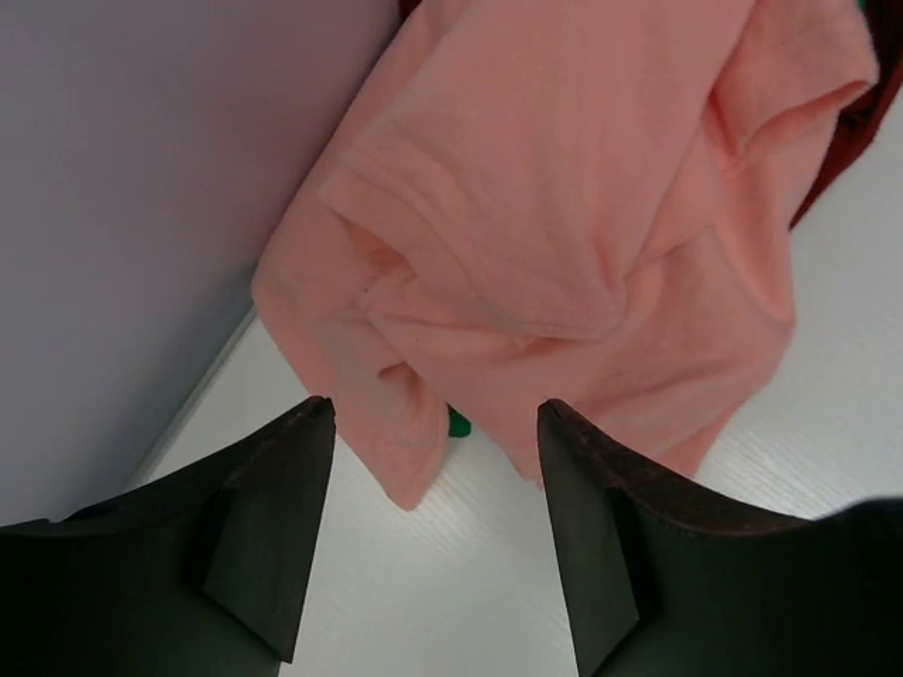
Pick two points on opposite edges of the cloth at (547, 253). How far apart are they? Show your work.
Actual span ≈ 26.2 cm
Endpoints: (264, 253), (788, 253)
Span in the image = 788 - 264 = 524 px
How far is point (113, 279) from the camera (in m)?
0.261
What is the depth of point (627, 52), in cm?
17.9
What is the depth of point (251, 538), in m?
0.090
